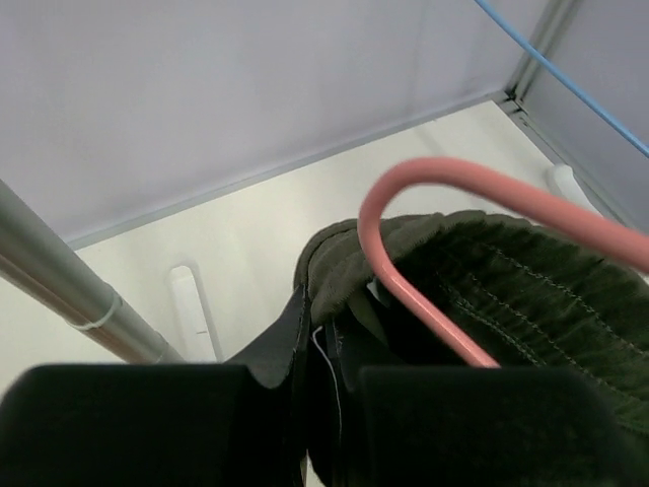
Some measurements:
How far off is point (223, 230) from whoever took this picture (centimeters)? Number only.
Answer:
55.7
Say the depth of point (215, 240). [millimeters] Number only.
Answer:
549
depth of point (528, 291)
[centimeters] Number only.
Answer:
12.5
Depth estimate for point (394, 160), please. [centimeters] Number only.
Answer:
62.2
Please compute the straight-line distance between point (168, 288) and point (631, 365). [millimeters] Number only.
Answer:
493
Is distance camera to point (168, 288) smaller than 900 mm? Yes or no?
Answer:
Yes.
